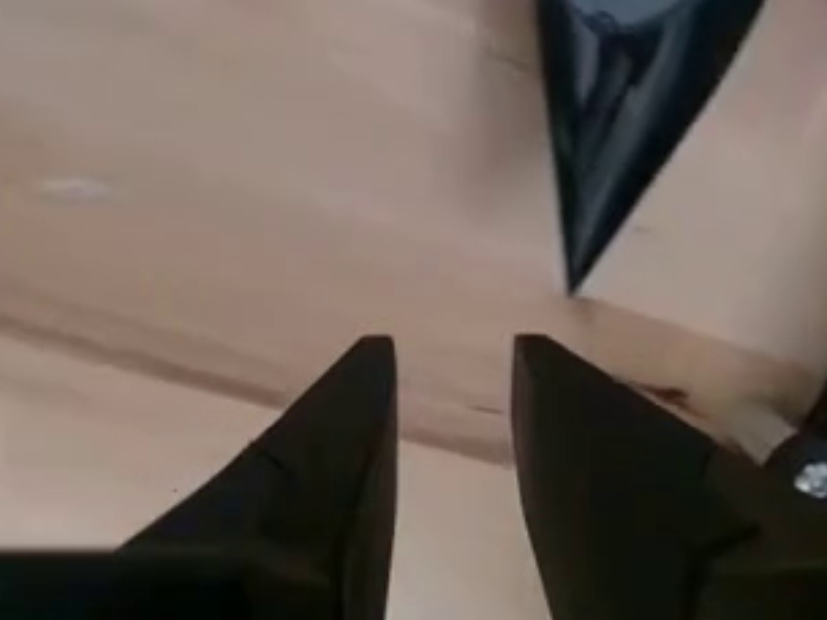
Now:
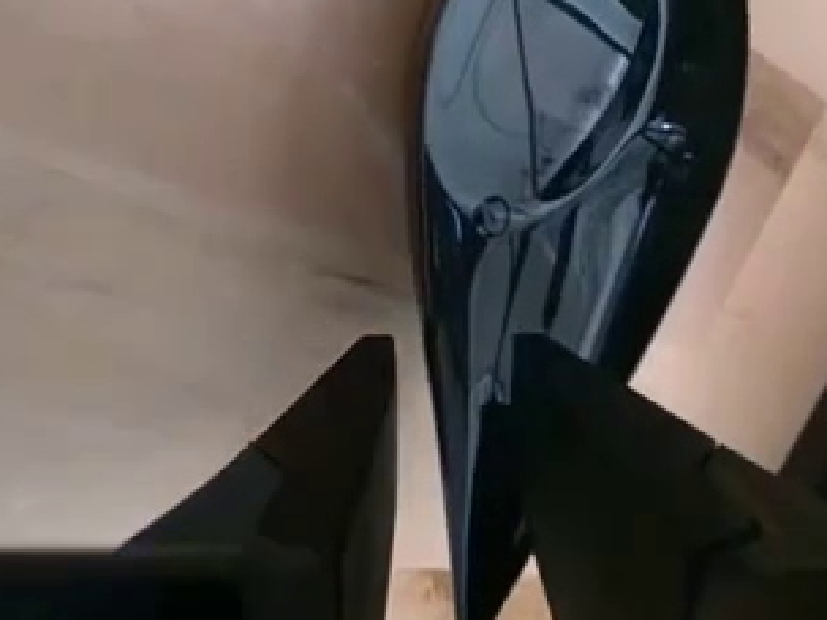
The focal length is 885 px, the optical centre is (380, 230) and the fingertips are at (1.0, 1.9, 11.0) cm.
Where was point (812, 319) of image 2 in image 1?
out of view
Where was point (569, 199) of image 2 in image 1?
[657, 14]
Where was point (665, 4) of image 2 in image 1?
out of view
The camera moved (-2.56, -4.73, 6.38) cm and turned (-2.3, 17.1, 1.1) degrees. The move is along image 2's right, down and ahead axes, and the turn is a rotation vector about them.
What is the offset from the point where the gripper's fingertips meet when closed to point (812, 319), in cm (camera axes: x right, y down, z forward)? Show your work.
Match in image 1: out of view, so can't triangulate
Depth ≈ 16.6 cm
Right of the camera = (x - centre x) · depth / focal length = (812 - 380) · 16.6 / 885 = 8.1 cm
Down from the camera = (y - centre y) · depth / focal length = (319 - 230) · 16.6 / 885 = 1.7 cm
Offset = (right, down, depth) - fingertips = (8.1, 1.7, 16.6) - (1.0, 1.9, 11.0) = (7.1, -0.2, 5.6) cm
Is that point where the fingertips would close? no
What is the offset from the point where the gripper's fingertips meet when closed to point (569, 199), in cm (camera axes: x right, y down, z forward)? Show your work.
Match in image 1: (657, 14)
Lens distortion: small
Corrected for the turn = (657, 14) rotated by (2.3, -17.1, -1.1) degrees = (381, -16)
Disparity in y = -16 - 199 = -215 px
Pixels from centre = -16 - 230 = -246 px
Depth = (focal length · move down - pixels from centre · move ahead) / disparity = (885 · (-4.73) - (-246) · 6.38) / (-215) = (-4186.05 - (-1569.48)) / (-215) = -2616.57 / (-215) = 12.2 cm
Right of the camera = (x - centre x) · depth / focal length = (569 - 380) · 12.2 / 885 = 2.6 cm
Down from the camera = (y - centre y) · depth / focal length = (199 - 230) · 12.2 / 885 = -0.4 cm
Offset = (right, down, depth) - fingertips = (2.6, -0.4, 12.2) - (1.0, 1.9, 11.0) = (1.6, -2.3, 1.2) cm
Is that point where the fingertips would close? no
